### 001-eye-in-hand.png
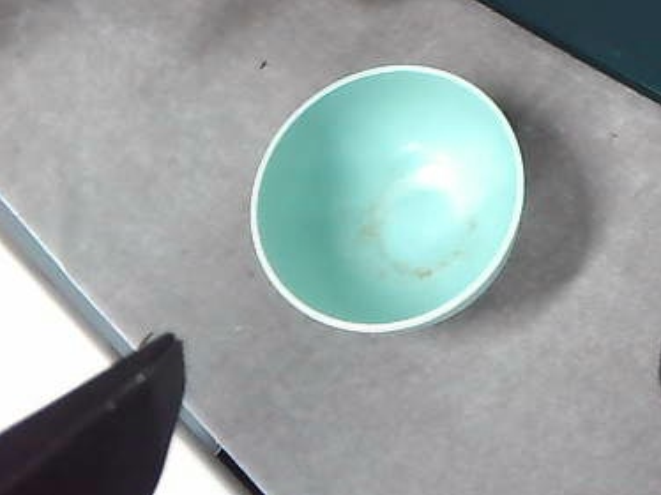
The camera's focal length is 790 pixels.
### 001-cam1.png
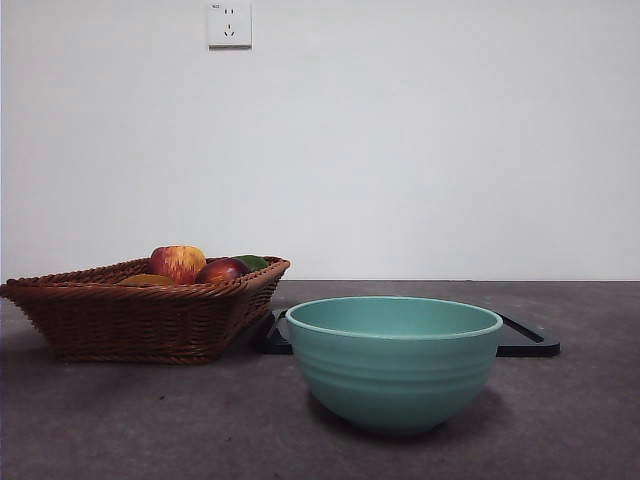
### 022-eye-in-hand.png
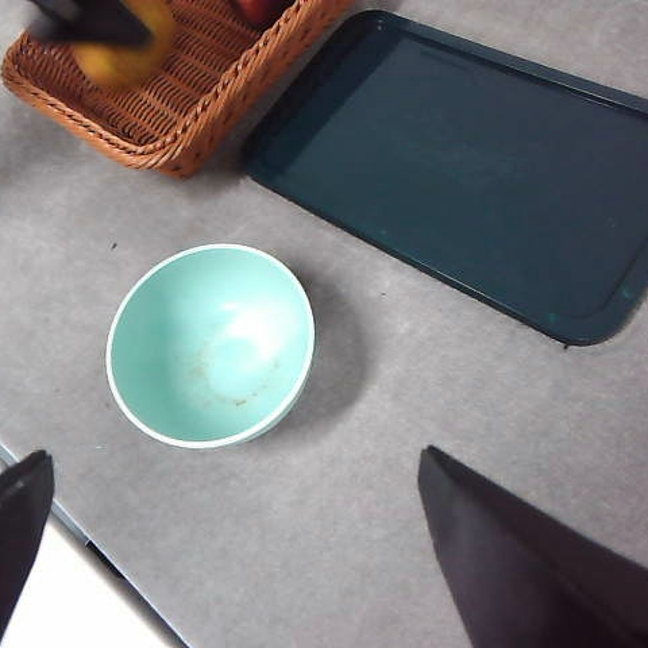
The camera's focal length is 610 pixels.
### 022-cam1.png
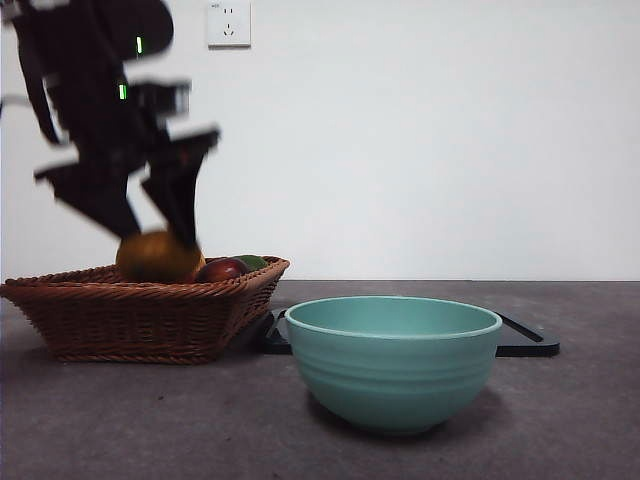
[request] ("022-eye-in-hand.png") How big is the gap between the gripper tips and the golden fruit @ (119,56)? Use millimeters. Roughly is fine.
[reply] approx. 393 millimetres
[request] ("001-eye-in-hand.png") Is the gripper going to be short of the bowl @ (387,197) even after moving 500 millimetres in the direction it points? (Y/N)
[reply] N
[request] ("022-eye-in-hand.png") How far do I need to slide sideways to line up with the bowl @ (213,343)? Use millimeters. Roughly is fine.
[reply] left by 15 millimetres
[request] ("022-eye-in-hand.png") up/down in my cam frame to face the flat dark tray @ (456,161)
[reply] up
